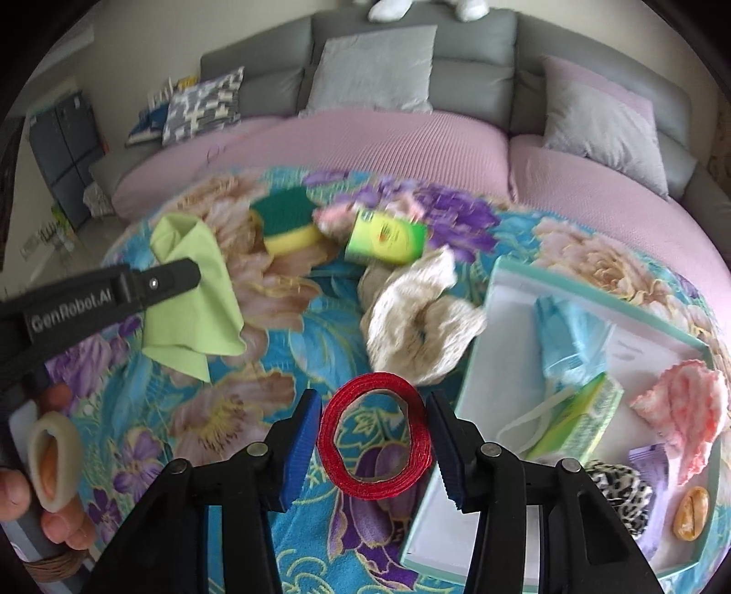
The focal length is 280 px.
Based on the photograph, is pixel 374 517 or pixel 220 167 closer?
pixel 374 517

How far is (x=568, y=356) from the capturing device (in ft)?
0.448

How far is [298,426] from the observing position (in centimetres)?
8.9

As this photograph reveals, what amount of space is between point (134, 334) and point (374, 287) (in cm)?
26.9

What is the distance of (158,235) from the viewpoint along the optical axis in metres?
0.138

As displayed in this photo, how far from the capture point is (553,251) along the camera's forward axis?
0.255m

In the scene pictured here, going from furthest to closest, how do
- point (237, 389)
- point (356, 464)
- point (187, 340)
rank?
point (237, 389)
point (356, 464)
point (187, 340)

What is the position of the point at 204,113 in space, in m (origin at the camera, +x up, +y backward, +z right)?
(0.854, -0.753, -0.678)

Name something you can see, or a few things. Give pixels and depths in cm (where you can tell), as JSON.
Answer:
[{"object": "sponge", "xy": [286, 220], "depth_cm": 26.6}, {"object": "red ribbon ring", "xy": [375, 434]}, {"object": "sofa", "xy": [480, 60]}]

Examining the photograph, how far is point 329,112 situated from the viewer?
0.635m

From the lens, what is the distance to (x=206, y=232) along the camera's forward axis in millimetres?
137

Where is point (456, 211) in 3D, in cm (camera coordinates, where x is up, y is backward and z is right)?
(13.0, -30.1, 10.1)

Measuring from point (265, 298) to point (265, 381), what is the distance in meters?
0.081

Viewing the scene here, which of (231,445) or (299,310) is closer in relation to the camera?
(231,445)

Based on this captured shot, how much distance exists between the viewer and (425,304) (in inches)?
7.57

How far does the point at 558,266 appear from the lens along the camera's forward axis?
9.52 inches

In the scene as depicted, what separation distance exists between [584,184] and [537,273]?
379 millimetres

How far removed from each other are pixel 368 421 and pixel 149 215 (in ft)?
1.795
